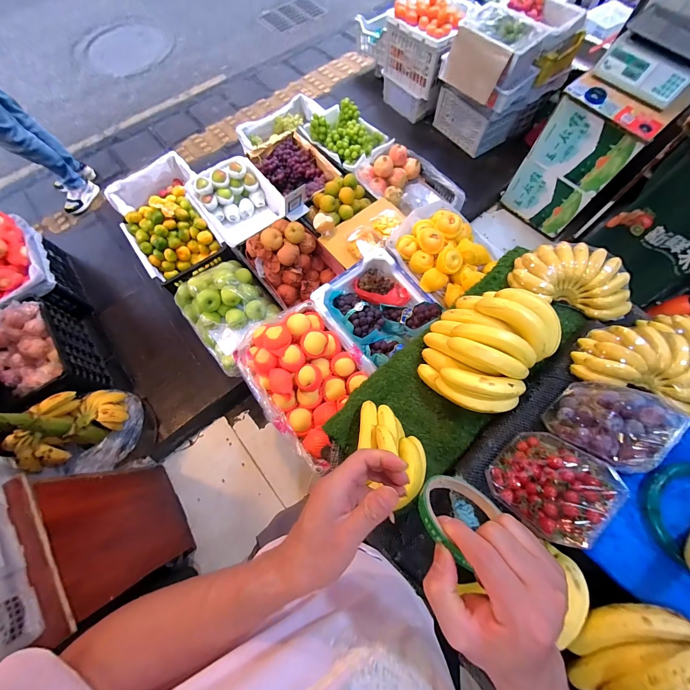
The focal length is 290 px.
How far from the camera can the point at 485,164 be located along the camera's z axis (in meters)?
1.99

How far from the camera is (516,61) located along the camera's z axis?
1513 millimetres

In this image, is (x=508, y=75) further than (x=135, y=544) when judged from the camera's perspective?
Yes

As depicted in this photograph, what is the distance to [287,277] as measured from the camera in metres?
1.37

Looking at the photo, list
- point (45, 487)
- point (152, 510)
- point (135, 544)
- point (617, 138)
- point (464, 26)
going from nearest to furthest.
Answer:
point (45, 487) → point (135, 544) → point (152, 510) → point (617, 138) → point (464, 26)

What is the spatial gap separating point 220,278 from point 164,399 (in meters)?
0.69

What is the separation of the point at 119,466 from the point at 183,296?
82.1 cm

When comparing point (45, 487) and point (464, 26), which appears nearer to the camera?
point (45, 487)

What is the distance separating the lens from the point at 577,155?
144.6 centimetres

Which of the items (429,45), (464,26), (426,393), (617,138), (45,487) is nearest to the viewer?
(426,393)

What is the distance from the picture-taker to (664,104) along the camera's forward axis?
1206 millimetres

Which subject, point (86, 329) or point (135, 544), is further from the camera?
point (86, 329)

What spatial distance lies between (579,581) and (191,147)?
2.70 metres

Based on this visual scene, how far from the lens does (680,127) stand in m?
1.13

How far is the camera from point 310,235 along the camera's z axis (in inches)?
54.20

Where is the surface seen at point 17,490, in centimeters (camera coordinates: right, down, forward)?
(-88.7, 39.3, 79.7)

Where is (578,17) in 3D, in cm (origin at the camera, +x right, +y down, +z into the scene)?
(128.0, -179.9, 161.6)

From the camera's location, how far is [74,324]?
4.885 ft

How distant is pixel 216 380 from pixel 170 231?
736 millimetres

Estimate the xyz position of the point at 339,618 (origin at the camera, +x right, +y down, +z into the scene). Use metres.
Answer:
(-0.005, 0.273, 0.294)

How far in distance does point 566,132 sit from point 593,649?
1.91m

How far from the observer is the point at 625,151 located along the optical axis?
1.30 m

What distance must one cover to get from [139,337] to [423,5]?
249.3cm
